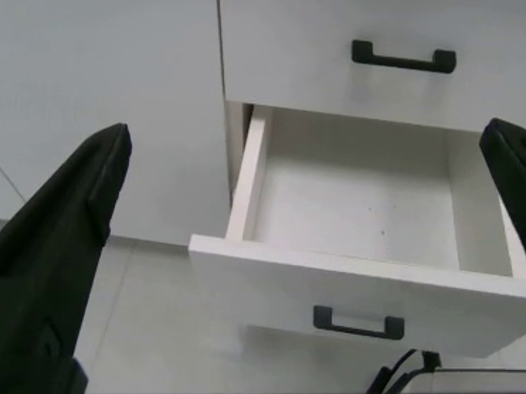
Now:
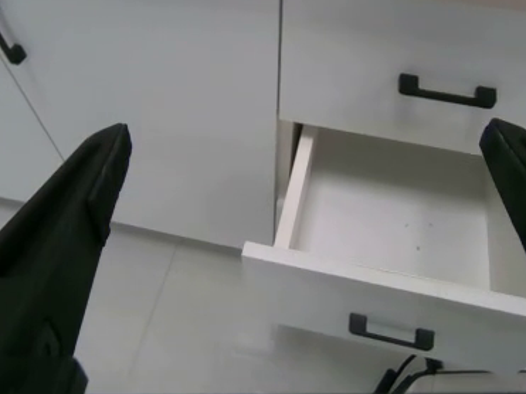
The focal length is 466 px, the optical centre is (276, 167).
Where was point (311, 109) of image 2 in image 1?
[260, 86]
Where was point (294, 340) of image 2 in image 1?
[263, 341]
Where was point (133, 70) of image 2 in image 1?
[59, 51]
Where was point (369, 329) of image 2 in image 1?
[335, 322]
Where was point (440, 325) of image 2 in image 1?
[410, 311]
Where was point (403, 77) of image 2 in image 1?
[356, 44]
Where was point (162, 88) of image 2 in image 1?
[93, 71]
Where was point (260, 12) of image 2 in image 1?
out of view
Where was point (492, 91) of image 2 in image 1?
[451, 54]
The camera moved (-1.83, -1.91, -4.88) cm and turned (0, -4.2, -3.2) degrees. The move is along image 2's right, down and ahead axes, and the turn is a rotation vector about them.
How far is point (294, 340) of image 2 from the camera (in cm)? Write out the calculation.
Same point in image 1: (263, 341)
Lens distortion: small
Corrected for the turn = (263, 341) rotated by (0, 4.2, 3.2) degrees = (287, 341)
Parallax in x = 287 − 294 = -7 px, too small to triangulate
Depth by eye ≈ 92.8 cm
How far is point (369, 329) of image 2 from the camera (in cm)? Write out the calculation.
Same point in image 1: (335, 322)
Lens distortion: small
Corrected for the turn = (335, 322) rotated by (0, 4.2, 3.2) degrees = (361, 328)
Parallax in x = 361 − 369 = -8 px, too small to triangulate
Depth by eye ≈ 57.8 cm
